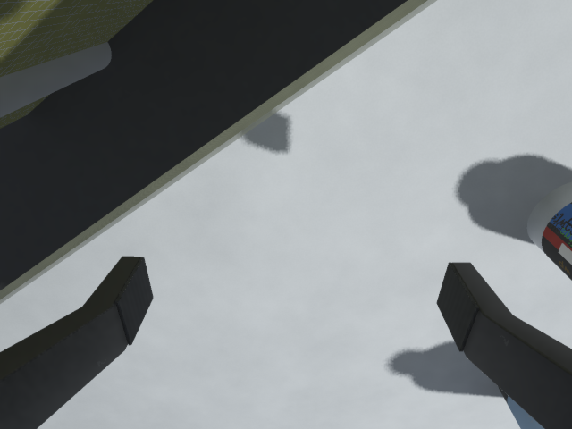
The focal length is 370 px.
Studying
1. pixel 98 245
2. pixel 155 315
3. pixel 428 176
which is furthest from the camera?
pixel 155 315

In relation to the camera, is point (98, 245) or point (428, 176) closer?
point (428, 176)

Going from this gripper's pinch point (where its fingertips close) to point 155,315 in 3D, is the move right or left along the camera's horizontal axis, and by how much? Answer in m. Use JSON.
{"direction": "left", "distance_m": 0.098}

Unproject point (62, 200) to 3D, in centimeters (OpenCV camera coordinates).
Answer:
(-67.0, -4.1, 109.3)

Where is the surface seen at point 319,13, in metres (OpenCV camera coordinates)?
(0.078, -0.465, 0.846)

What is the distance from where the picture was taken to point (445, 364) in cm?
30.2

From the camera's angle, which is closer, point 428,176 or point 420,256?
point 428,176

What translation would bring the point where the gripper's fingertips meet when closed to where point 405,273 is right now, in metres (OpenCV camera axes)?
(0.078, 0.017, 0.120)

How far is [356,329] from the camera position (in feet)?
0.911

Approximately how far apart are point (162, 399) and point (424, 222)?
26.8cm

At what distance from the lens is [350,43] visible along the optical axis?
19.3 cm

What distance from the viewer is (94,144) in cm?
100.2

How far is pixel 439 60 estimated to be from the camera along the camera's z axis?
0.177m

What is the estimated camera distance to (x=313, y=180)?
8.26 inches

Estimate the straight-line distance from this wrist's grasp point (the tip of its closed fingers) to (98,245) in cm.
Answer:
15.9

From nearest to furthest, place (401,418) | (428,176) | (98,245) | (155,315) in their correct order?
(428,176) < (98,245) < (155,315) < (401,418)

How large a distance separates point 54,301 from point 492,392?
367 mm

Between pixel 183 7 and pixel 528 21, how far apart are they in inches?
33.15

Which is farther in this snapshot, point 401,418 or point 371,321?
point 401,418

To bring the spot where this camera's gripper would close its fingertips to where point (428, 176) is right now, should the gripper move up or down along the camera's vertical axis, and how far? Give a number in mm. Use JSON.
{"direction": "up", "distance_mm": 45}

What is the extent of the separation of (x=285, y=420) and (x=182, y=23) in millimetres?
850

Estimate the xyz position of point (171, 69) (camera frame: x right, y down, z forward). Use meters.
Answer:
(-0.284, -0.359, 0.904)

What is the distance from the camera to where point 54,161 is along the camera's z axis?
3.367 feet

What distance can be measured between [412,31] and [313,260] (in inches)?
5.58

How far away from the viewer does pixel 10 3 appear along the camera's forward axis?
35.8cm

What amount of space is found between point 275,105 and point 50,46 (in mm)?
572

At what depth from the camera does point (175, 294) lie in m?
0.255
